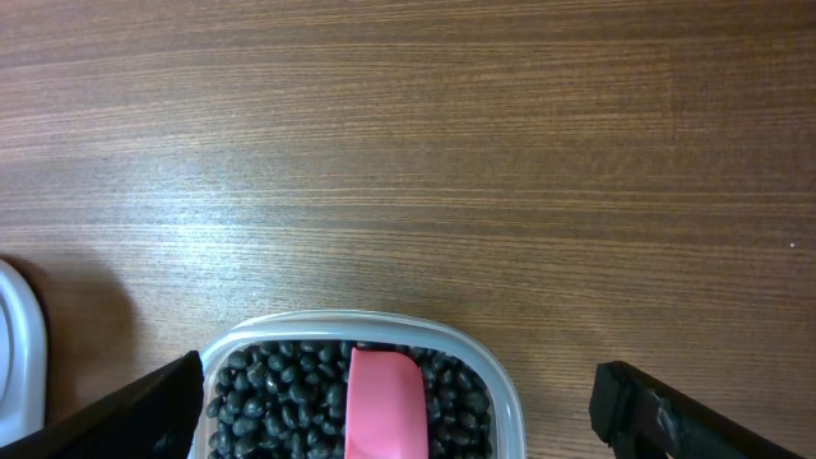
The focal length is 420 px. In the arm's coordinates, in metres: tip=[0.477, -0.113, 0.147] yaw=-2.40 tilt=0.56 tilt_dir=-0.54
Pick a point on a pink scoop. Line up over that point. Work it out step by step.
Pink scoop: at (386, 421)
Spot straight below the gripper: (439, 329)
Offset right in the image: about -0.022 m
Offset up in the image: about -0.039 m
Image right, in the arm's axes = (cos(yaw), sin(yaw)) = (cos(-2.40), sin(-2.40)) = (-0.737, -0.675)
Image up, in the arm's axes = (-sin(yaw), cos(yaw)) = (0.675, -0.737)
Move = offset right * image right + offset up * image up = -0.022 * (-0.737, -0.675) + (-0.039) * (0.675, -0.737) = (-0.010, 0.044) m
New position = tip + move = (0.477, -0.113) + (-0.010, 0.044) = (0.467, -0.069) m
Distance to move = sqrt((-0.010)^2 + 0.044^2) = 0.045 m
Lined up already (within 0.02 m)? 0.045 >= 0.02, so no
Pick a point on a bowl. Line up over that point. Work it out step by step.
Bowl: at (358, 325)
Spot straight below the gripper: (439, 329)
Offset right in the image: about -0.036 m
Offset up in the image: about 0.001 m
Image right, in the arm's axes = (cos(yaw), sin(yaw)) = (cos(-2.40), sin(-2.40)) = (-0.737, -0.675)
Image up, in the arm's axes = (-sin(yaw), cos(yaw)) = (0.675, -0.737)
Move = offset right * image right + offset up * image up = -0.036 * (-0.737, -0.675) + 0.001 * (0.675, -0.737) = (0.027, 0.024) m
New position = tip + move = (0.477, -0.113) + (0.027, 0.024) = (0.504, -0.089) m
Distance to move = sqrt(0.027^2 + 0.024^2) = 0.036 m
Lined up already (within 0.02 m)? 0.036 >= 0.02, so no
